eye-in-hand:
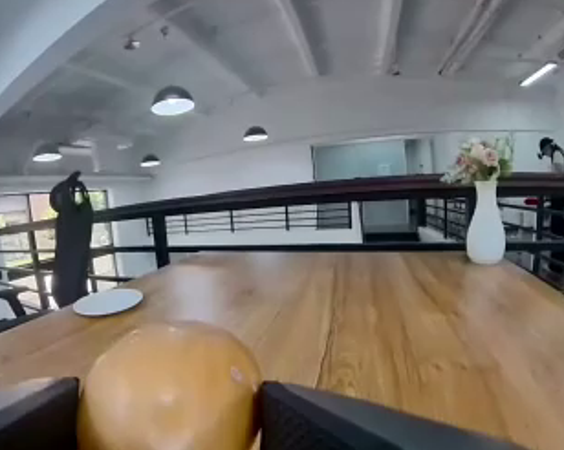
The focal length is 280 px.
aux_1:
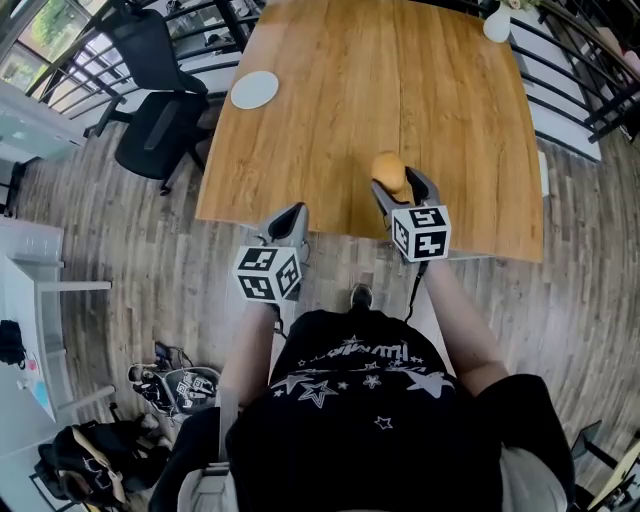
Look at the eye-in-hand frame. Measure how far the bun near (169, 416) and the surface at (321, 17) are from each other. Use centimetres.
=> It comes to 520 cm.
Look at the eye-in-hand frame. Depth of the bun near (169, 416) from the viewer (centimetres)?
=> It's about 6 cm away.
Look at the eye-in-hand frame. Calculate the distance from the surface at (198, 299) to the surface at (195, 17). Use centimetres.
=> About 437 cm.
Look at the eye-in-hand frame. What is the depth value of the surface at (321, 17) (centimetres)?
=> The surface at (321, 17) sits about 404 cm away.
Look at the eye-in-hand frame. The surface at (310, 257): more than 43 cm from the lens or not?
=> yep
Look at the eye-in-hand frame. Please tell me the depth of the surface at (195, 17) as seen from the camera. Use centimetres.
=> The surface at (195, 17) sits about 342 cm away.
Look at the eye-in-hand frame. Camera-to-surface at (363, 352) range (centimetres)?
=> Close to 36 cm.
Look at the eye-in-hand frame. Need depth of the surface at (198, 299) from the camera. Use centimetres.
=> Around 55 cm.
